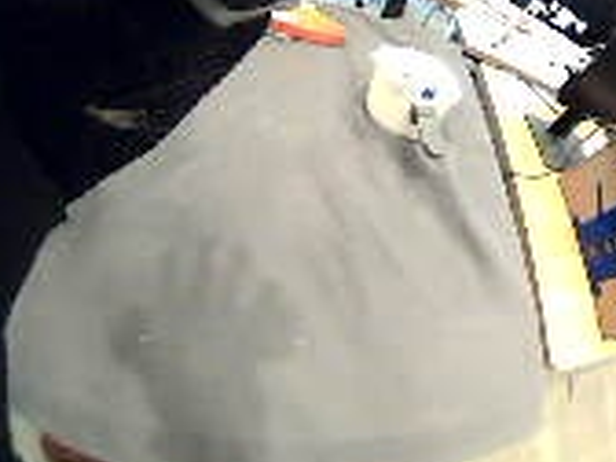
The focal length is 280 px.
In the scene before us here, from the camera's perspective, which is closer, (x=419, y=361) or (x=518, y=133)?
(x=419, y=361)

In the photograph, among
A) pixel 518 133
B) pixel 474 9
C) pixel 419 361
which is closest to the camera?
pixel 419 361

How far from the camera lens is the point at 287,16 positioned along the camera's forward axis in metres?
0.43

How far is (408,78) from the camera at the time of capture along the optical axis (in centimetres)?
29.1

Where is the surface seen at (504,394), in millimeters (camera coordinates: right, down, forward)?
(215, 196, 243)

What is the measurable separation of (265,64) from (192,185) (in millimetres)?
232

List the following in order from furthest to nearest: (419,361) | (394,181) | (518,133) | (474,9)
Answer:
1. (474,9)
2. (518,133)
3. (394,181)
4. (419,361)

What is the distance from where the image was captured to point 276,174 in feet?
1.11

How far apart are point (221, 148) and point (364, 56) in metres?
0.30

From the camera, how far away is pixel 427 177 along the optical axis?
1.126 ft

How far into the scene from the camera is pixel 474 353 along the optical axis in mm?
264

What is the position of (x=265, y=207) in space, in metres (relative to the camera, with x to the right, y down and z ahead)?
(-0.047, -0.026, 0.320)

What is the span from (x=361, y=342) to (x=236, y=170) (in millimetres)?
233

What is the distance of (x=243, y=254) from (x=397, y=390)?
0.680 feet

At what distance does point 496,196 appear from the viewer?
35.5cm

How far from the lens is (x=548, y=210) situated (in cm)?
40.7

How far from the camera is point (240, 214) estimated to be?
0.31 metres

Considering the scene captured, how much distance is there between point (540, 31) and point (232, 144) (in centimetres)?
140.7

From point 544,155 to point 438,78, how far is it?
1.153 feet

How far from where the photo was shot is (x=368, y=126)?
1.257 feet

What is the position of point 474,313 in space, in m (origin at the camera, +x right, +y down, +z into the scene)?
(0.190, 0.099, 0.282)

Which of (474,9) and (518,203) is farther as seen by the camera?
(474,9)

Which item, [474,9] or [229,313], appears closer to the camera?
[229,313]
